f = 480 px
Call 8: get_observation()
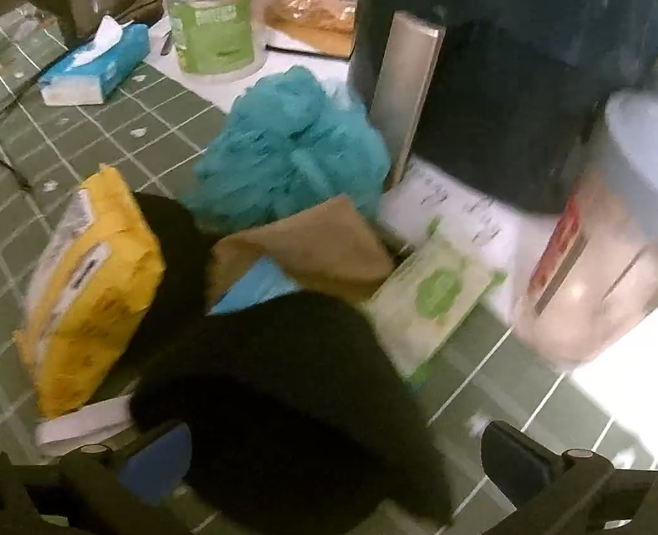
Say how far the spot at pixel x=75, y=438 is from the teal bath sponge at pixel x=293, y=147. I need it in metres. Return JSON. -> {"result_m": 0.211}
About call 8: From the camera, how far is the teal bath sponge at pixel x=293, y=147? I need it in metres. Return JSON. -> {"result_m": 0.265}
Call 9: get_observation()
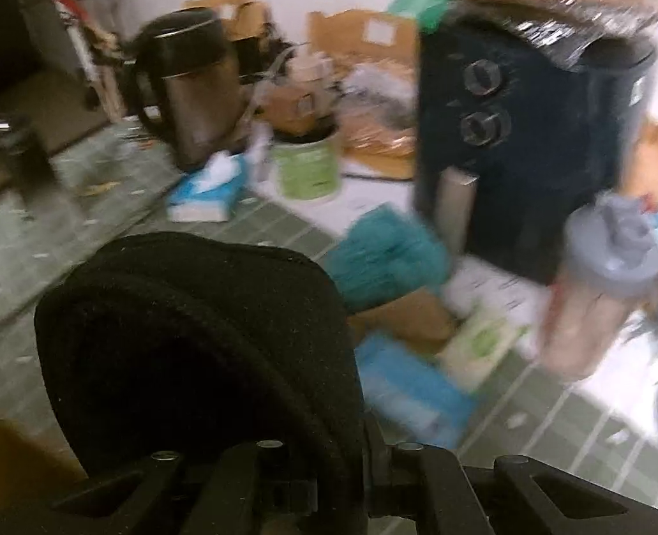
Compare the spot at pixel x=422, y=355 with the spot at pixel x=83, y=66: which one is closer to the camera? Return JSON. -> {"result": "spot at pixel x=422, y=355"}
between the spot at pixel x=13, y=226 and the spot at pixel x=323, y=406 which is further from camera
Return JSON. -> {"result": "spot at pixel x=13, y=226"}
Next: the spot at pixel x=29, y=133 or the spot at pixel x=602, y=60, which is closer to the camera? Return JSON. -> {"result": "spot at pixel x=602, y=60"}
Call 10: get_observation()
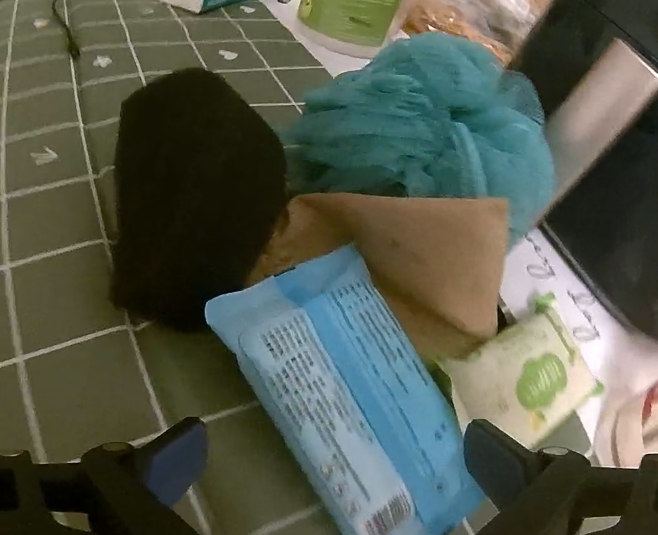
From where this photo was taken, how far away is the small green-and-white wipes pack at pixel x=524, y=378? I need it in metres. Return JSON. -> {"result_m": 0.194}
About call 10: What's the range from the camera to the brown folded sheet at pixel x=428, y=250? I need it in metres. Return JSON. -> {"result_m": 0.187}
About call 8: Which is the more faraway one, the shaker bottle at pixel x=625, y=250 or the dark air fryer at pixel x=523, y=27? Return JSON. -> {"result": "dark air fryer"}
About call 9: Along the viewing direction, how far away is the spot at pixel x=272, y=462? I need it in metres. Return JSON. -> {"result_m": 0.098}
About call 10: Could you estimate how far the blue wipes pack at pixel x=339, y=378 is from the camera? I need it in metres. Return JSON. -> {"result_m": 0.167}
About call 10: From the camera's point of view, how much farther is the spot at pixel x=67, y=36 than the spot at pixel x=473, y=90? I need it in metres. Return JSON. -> {"result_m": 0.105}
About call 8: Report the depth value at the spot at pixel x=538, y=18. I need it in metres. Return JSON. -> {"result_m": 0.228}
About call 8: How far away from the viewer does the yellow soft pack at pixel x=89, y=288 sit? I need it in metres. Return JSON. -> {"result_m": 0.211}
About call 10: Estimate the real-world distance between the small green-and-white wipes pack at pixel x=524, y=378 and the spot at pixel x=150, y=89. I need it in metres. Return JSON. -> {"result_m": 0.214}
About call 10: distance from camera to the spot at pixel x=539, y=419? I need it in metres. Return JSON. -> {"result_m": 0.186}
